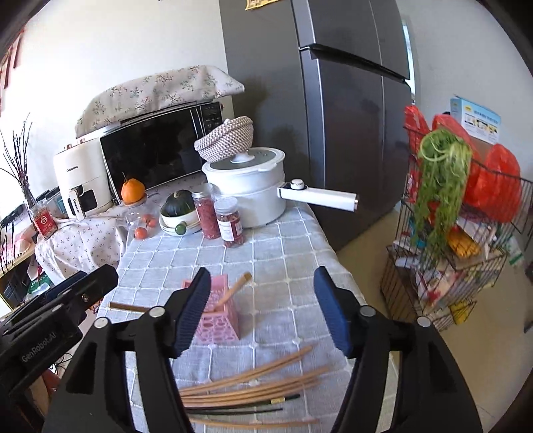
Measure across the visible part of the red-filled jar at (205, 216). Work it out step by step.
Actual span ≈ 15.3 cm
Edges: (200, 184), (209, 238)
Apparent span = √((209 − 200)² + (238 − 184)²) = 55 px
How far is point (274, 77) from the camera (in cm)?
61.7
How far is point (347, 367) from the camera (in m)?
0.235
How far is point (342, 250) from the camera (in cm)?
89.6
